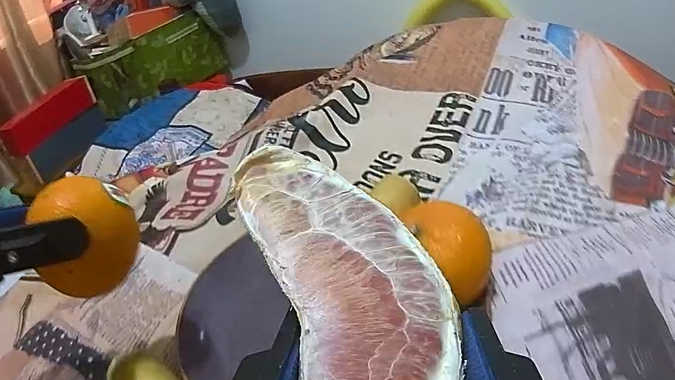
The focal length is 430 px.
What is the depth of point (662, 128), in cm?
40.1
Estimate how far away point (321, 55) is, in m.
1.591
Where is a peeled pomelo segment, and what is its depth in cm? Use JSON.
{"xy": [382, 370], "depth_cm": 9.7}
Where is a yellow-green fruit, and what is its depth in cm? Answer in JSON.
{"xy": [393, 190], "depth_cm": 28.9}
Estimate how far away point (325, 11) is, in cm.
145.9
